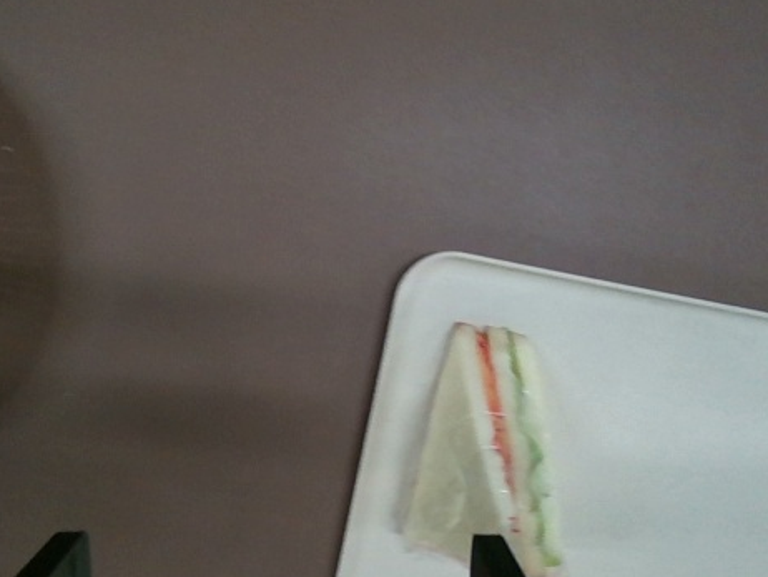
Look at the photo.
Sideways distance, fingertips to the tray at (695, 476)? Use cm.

Just about 25.0 cm to the right.

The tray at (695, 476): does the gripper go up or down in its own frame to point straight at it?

Go down.

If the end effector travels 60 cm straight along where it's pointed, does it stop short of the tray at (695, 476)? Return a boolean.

false

